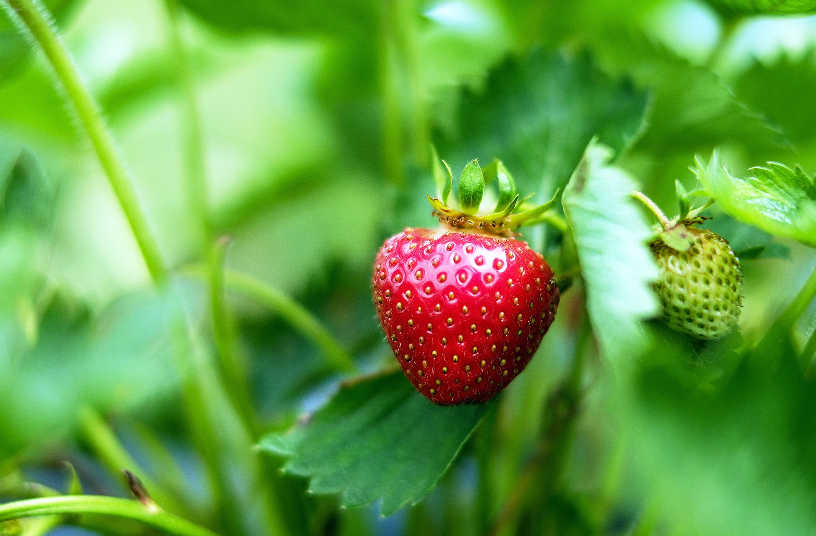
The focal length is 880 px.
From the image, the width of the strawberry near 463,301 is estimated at 1.2 inches.
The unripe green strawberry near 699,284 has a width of 0.7 inches.
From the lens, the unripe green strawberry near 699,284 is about 5.3 inches away.
